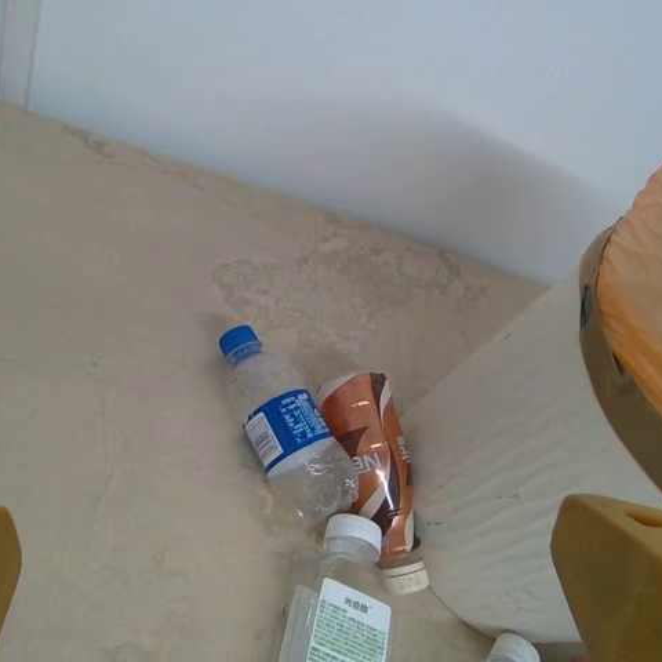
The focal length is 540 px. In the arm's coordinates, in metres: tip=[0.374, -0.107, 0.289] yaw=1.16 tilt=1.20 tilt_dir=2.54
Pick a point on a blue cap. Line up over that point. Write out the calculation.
Blue cap: pixel (240, 337)
Spot straight below the gripper: below the picture
Offset right in the picture ≈ 0.079 m
Offset up in the picture ≈ 0.233 m
Picture right, in the arm's axes = (cos(yaw), sin(yaw)) = (cos(1.16), sin(1.16)) = (0.399, 0.917)
Picture up, in the arm's axes = (-sin(yaw), cos(yaw)) = (-0.917, 0.399)
Move = offset right × picture right + offset up × picture up = 0.079 × (0.399, 0.917) + 0.233 × (-0.917, 0.399) = (-0.182, 0.165) m
Goal = tip + move = (0.374, -0.107) + (-0.182, 0.165) = (0.192, 0.058) m
Distance to move = √((-0.182)² + 0.165²) = 0.246 m
Lined up before moving (within 0.02 m)? 0.246 ≥ 0.02, so no
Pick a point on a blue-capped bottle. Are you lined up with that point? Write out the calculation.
Blue-capped bottle: pixel (311, 472)
Spot straight below the gripper: below the picture
Offset right in the picture ≈ 0.132 m
Offset up in the picture ≈ 0.126 m
Picture right, in the arm's axes = (cos(yaw), sin(yaw)) = (cos(1.16), sin(1.16)) = (0.399, 0.917)
Picture up, in the arm's axes = (-sin(yaw), cos(yaw)) = (-0.917, 0.399)
Move = offset right × picture right + offset up × picture up = 0.132 × (0.399, 0.917) + 0.126 × (-0.917, 0.399) = (-0.063, 0.171) m
Goal = tip + move = (0.374, -0.107) + (-0.063, 0.171) = (0.311, 0.064) m
Distance to move = √((-0.063)² + 0.171²) = 0.182 m
Lined up (within 0.02 m)? 0.182 ≥ 0.02, so no
